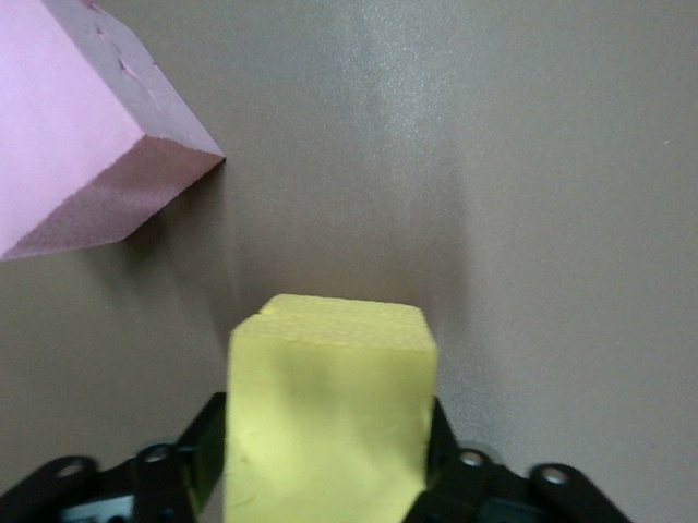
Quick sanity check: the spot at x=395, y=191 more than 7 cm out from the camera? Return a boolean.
True

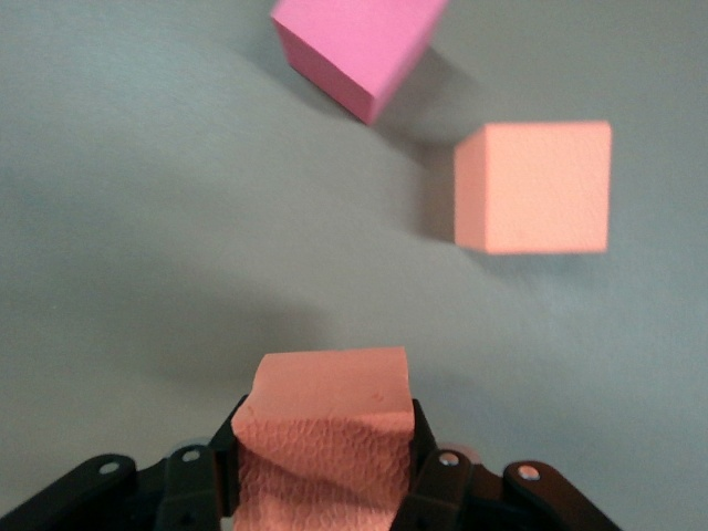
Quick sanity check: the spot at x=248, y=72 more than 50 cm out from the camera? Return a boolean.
False

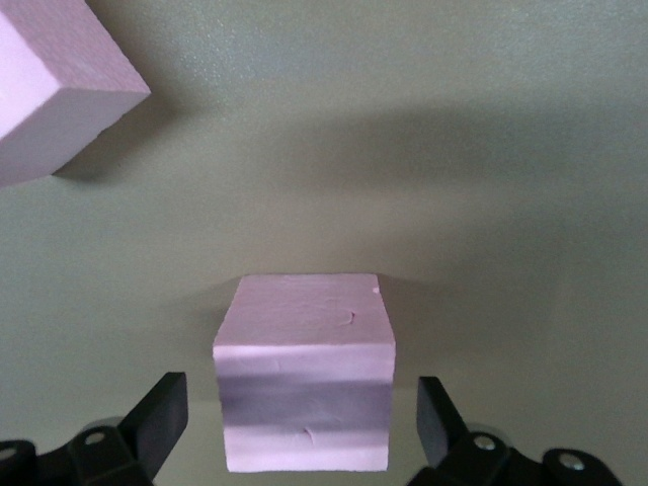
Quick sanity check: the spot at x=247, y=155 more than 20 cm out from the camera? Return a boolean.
False

